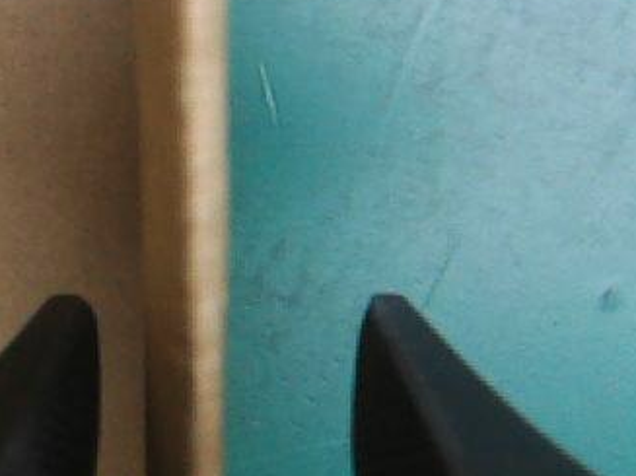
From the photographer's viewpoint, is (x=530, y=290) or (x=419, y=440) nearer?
(x=419, y=440)

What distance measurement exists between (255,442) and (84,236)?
2.10 inches

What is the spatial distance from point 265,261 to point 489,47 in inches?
2.22

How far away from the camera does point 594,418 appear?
201mm

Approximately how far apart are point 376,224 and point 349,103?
0.024 m

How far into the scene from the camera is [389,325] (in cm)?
11.2

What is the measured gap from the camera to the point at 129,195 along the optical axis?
174mm

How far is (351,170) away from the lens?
0.583 feet

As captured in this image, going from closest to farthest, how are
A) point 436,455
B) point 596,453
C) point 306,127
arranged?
point 436,455 < point 306,127 < point 596,453

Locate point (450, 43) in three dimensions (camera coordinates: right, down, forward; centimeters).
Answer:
(2.4, -3.5, 17.2)

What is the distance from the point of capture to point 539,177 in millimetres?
182

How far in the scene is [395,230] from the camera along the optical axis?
183 millimetres

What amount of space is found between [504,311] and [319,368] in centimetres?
3.7

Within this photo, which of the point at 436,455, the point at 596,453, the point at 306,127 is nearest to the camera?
the point at 436,455

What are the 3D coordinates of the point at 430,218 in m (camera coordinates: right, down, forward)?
(0.021, -0.004, 0.183)

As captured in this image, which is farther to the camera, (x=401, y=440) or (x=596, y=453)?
(x=596, y=453)

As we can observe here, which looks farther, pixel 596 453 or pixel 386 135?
pixel 596 453

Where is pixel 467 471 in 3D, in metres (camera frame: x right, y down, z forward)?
(0.012, 0.019, 0.085)

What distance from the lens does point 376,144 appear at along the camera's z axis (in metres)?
0.177

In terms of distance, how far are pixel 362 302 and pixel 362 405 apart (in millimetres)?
69

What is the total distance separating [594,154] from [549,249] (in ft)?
0.064

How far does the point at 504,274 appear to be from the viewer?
0.188 meters

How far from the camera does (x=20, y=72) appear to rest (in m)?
0.164
